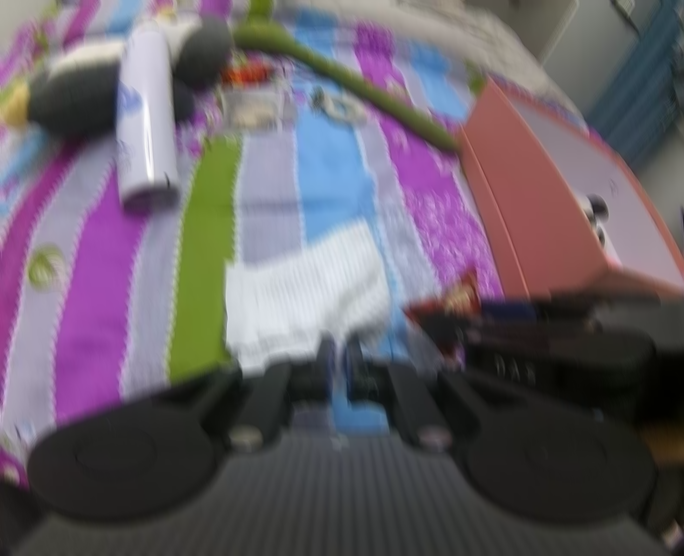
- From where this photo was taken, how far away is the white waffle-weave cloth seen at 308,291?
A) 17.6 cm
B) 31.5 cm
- A)
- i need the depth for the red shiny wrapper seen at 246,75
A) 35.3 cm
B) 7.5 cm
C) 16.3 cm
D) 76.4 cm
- A)
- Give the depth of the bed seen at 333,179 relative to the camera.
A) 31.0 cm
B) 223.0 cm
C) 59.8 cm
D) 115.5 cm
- A)
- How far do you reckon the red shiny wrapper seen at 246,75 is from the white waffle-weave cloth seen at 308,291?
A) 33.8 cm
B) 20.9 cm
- A)
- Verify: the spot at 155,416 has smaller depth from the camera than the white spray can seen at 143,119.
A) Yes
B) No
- A)
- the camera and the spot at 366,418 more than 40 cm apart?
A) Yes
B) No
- B)
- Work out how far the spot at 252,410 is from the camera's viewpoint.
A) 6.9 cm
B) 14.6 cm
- A)
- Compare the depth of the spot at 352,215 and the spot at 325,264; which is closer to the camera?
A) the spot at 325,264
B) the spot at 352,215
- A)
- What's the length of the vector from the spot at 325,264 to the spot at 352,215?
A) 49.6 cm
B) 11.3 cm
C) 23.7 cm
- B)
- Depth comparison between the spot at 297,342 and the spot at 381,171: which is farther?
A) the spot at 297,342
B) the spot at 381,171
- B)
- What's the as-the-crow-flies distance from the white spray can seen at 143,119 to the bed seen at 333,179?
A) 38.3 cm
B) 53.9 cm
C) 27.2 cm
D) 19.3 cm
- D)
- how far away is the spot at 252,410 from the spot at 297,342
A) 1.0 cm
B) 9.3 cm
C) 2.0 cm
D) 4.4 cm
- B)
